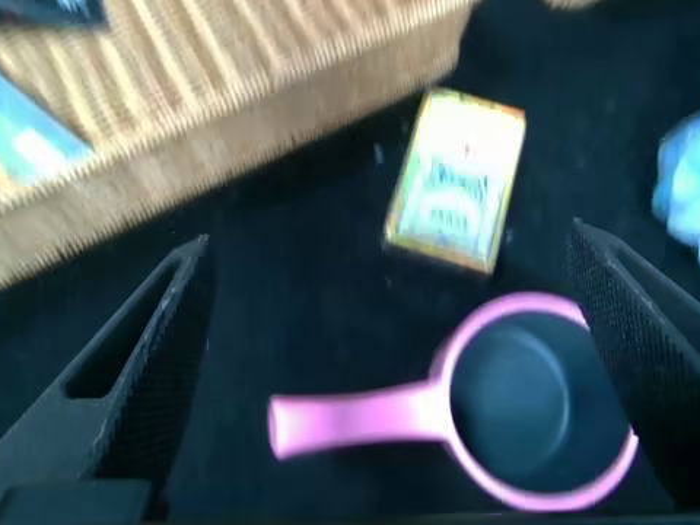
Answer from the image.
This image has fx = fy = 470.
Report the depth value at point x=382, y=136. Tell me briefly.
The depth of point x=382, y=136 is 0.289 m.
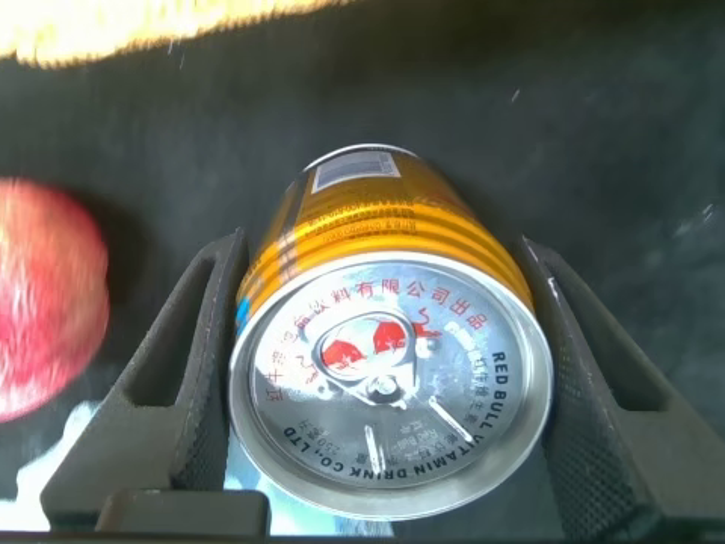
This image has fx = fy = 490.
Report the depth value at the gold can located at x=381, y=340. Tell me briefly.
The depth of the gold can located at x=381, y=340 is 0.095 m.
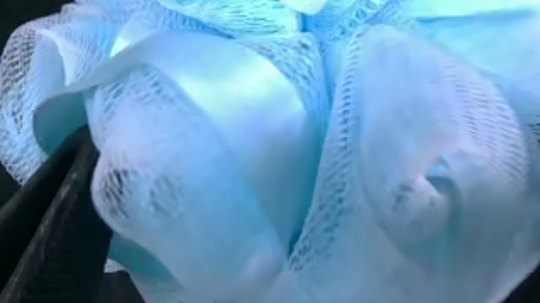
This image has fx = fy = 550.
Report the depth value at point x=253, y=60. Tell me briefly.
The depth of point x=253, y=60 is 0.078 m.
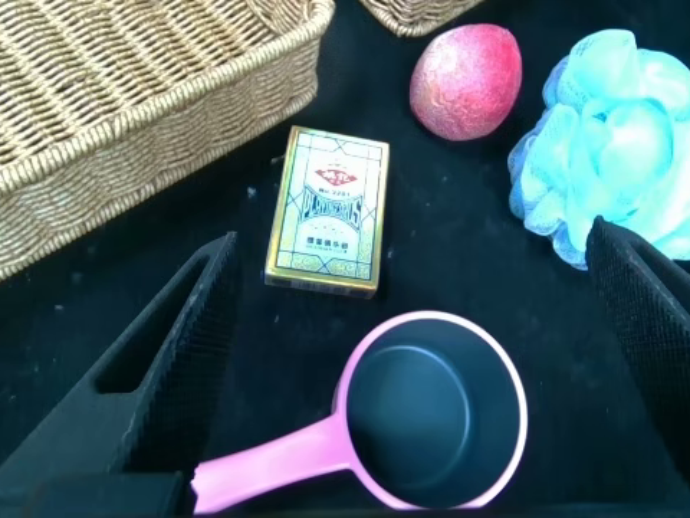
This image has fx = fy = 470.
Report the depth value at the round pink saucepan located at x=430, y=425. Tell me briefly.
The depth of the round pink saucepan located at x=430, y=425 is 0.247 m.
